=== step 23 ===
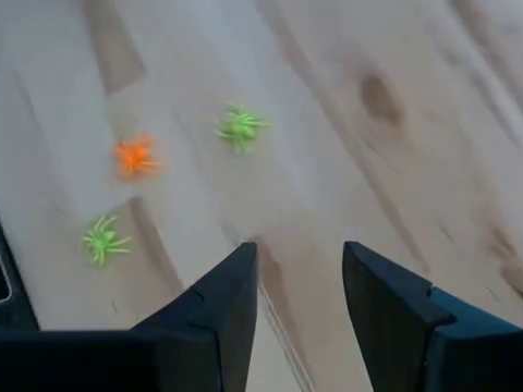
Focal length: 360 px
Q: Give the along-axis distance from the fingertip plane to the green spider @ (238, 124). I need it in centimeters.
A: about 12.3 cm
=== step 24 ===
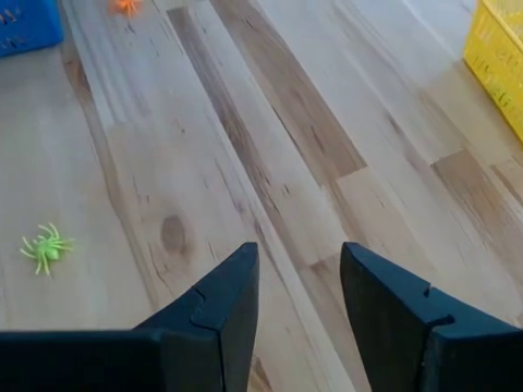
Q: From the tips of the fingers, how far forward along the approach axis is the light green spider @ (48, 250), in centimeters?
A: about 11.2 cm
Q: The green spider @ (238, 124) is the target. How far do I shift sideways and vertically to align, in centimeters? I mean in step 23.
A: 3.1 cm left; 2.0 cm up
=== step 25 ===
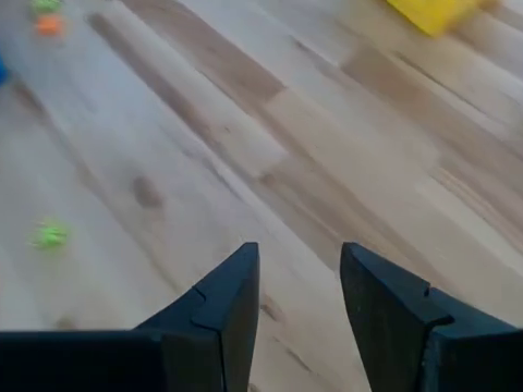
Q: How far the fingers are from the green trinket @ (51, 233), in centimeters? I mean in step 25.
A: about 26.1 cm
